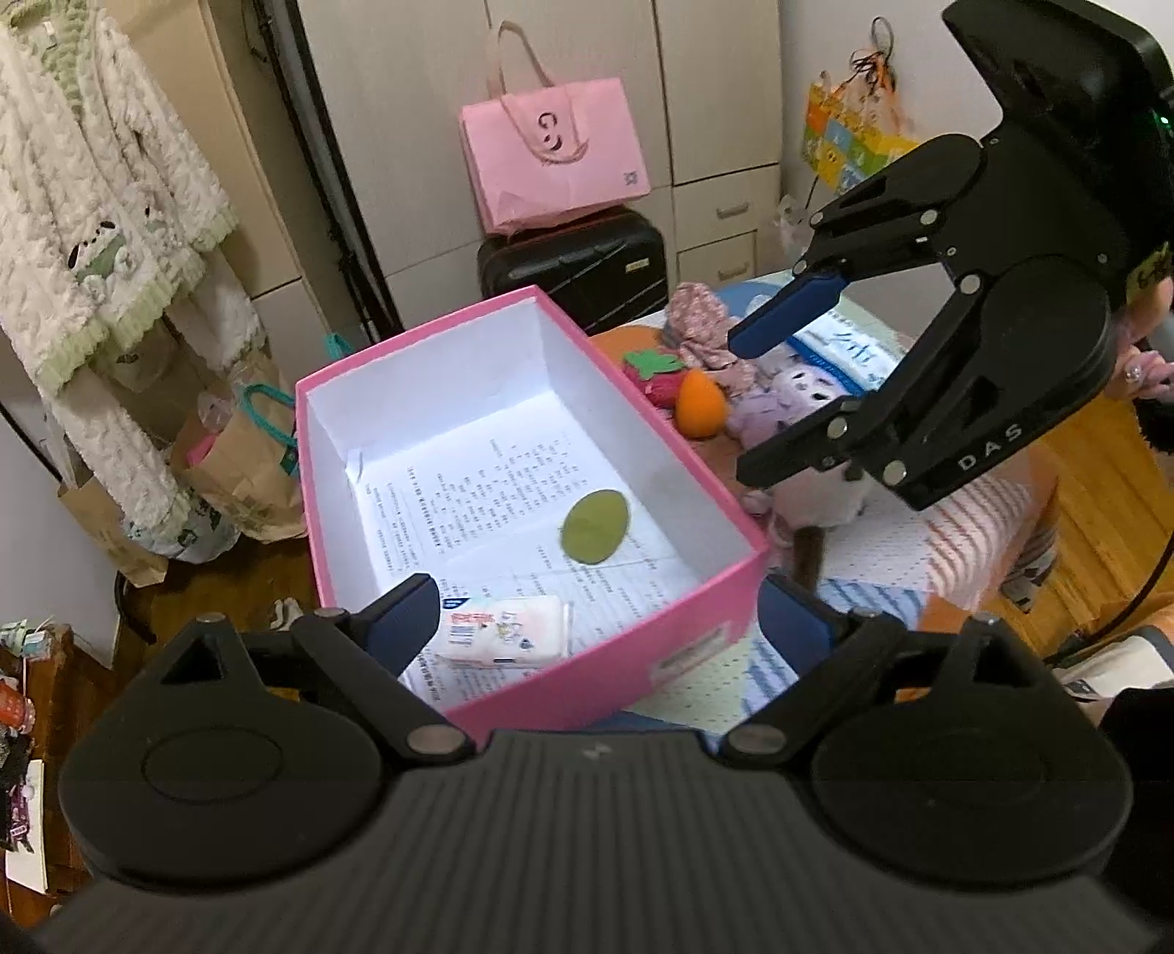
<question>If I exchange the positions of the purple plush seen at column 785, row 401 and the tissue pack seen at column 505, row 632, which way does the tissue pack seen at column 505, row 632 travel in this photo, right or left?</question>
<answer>right</answer>
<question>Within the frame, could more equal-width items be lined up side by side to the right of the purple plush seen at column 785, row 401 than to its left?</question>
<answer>no</answer>
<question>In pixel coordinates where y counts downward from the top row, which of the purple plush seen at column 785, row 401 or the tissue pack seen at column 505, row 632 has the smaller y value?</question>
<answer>the purple plush</answer>
